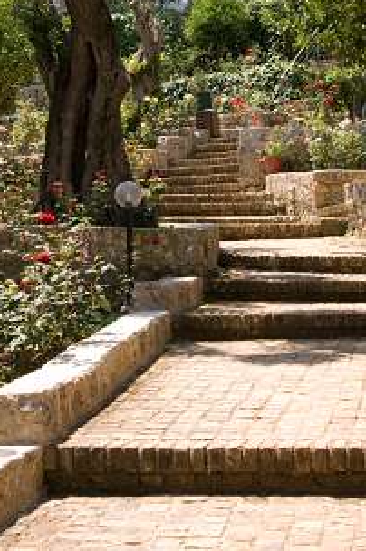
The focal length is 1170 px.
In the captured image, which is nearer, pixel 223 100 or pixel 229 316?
pixel 229 316

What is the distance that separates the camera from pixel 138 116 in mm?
21657

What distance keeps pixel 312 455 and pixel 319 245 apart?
6916mm

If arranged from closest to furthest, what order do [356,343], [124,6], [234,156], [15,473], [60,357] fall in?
[15,473]
[60,357]
[356,343]
[234,156]
[124,6]

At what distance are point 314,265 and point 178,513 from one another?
218 inches

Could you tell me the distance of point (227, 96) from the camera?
79.4ft

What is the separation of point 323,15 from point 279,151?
8.01ft

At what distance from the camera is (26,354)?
797cm

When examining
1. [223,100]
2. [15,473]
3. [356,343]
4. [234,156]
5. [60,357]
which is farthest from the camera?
[223,100]

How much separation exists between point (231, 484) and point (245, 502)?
0.22m

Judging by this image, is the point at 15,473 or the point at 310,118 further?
the point at 310,118

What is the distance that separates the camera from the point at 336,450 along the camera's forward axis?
583 cm

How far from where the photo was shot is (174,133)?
1999 cm

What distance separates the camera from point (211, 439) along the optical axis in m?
6.15

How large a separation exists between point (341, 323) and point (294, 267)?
1.90 meters

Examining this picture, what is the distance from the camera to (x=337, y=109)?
20.1m

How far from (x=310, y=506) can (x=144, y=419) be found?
4.51 ft

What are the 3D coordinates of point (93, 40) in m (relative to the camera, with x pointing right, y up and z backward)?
(-0.92, 2.39, -11.80)

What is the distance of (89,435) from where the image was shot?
643cm

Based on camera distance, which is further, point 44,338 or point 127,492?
point 44,338

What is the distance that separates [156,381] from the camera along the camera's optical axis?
776 cm

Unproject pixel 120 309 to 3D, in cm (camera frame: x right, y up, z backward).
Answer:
(-49, -26, -928)

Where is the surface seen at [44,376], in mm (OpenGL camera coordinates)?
(-786, -568, -6731)
